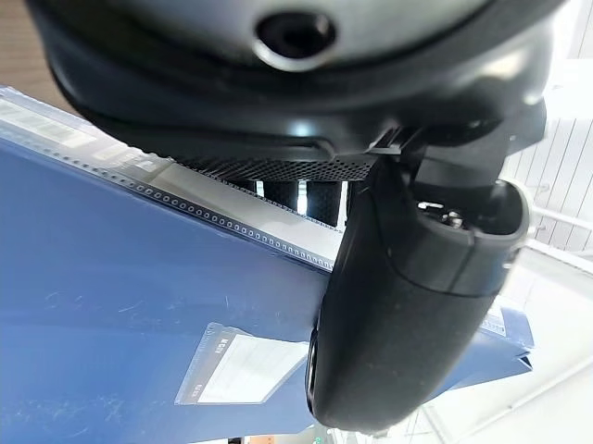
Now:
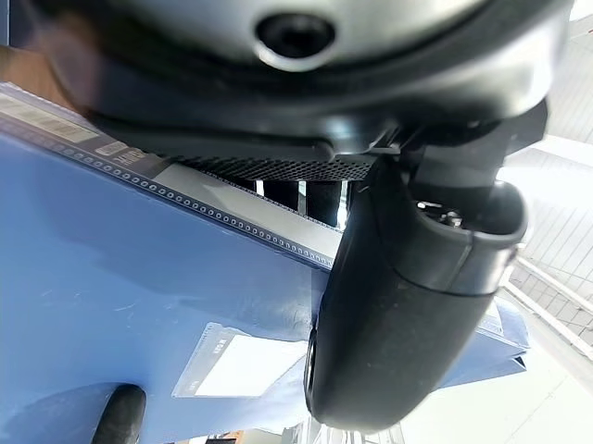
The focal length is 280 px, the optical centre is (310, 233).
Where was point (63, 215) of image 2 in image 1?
out of view
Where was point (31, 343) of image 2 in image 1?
out of view
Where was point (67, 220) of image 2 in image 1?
out of view
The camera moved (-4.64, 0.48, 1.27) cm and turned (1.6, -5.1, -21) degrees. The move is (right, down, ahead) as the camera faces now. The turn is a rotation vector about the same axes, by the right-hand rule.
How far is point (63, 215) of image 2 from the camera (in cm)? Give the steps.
Match in image 1: out of view, so can't triangulate
Estimated depth: about 8.3 cm
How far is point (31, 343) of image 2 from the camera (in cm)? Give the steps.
Match in image 1: out of view, so can't triangulate
Estimated depth: about 11.4 cm
